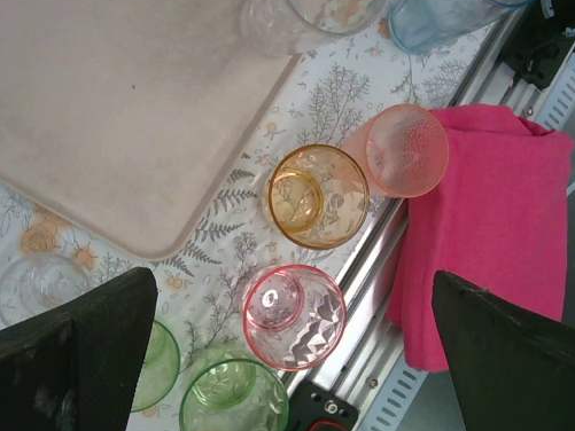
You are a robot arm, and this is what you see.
- Would the pale pink-beige tray @ column 94, row 78 need to be nudged right or left to be horizontally centred in the image?
- right
- State which way the pink cloth @ column 490, row 226 must move sideways for it to be horizontally centred in the photo.
- left
- Image-space vertical direction of the pale pink-beige tray @ column 94, row 78 relative to the pink cloth @ column 490, row 226: up or down?
- up
